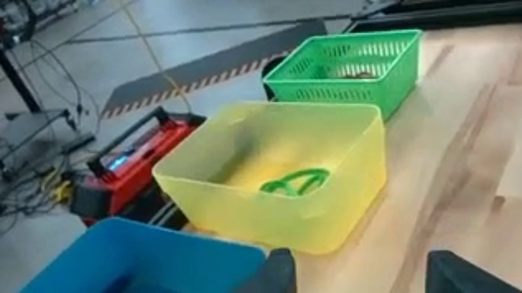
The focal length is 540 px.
If the blue bin @ (139, 275) gets towed away from the middle of the image, which side goes first, left or right?
(a) left
(b) right
Answer: (a)
Does dragging the blue bin @ (139, 275) rightward take it away from the middle of the image?
(a) no
(b) yes
Answer: (a)
